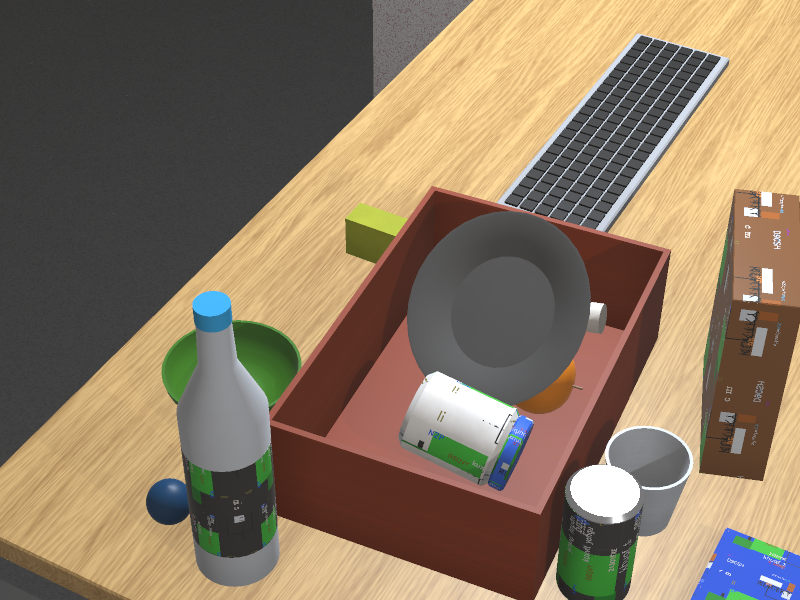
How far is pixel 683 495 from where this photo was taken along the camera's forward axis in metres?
1.44

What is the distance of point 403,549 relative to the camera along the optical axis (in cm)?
136.7

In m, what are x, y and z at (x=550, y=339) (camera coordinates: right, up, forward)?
(0.144, -0.038, 1.454)

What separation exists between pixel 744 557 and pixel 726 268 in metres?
0.27

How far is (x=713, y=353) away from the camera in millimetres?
1452

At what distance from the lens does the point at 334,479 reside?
1.35 m

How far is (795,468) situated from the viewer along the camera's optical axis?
4.795 feet

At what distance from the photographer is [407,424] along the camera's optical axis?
4.596 feet

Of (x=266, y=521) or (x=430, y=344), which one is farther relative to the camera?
(x=430, y=344)

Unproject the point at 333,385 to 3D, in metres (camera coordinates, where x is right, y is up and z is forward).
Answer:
(-0.064, -0.082, 1.468)

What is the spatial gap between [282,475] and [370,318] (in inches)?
8.38

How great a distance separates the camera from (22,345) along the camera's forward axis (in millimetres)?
2922

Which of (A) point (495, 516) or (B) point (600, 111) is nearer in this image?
(A) point (495, 516)

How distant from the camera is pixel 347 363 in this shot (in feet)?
4.88

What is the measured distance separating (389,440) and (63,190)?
1.98 metres

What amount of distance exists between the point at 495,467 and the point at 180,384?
0.34m

